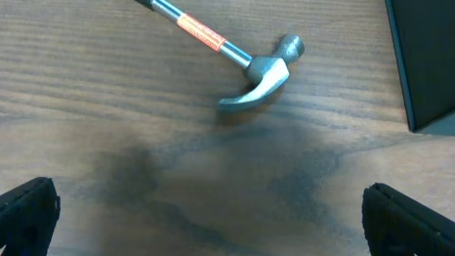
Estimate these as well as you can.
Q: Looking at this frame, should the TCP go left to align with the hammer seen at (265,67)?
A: No
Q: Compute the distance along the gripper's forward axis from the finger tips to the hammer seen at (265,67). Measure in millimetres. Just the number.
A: 98
